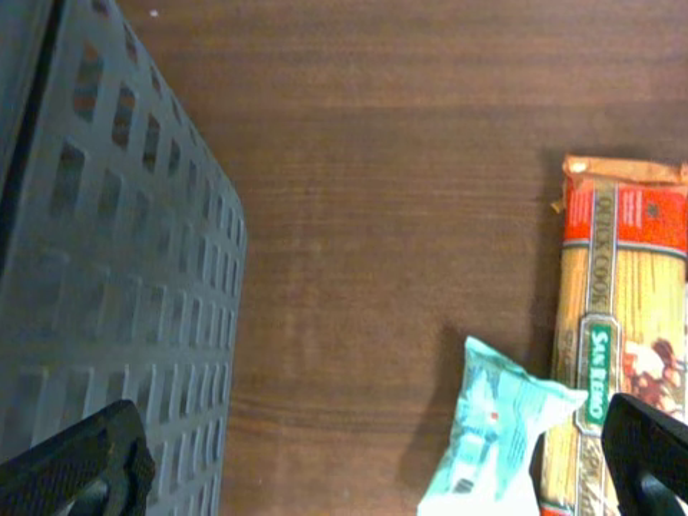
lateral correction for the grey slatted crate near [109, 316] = left
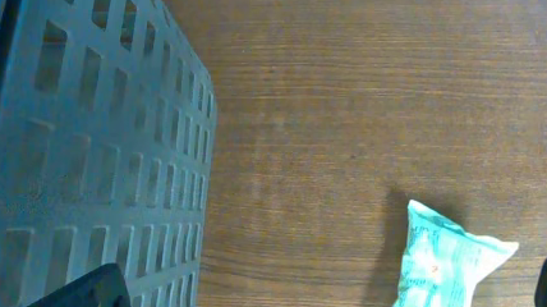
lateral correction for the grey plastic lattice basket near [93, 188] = left
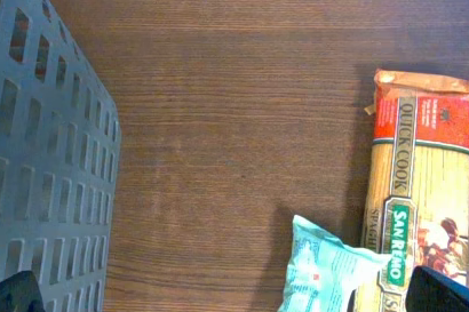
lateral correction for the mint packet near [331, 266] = right
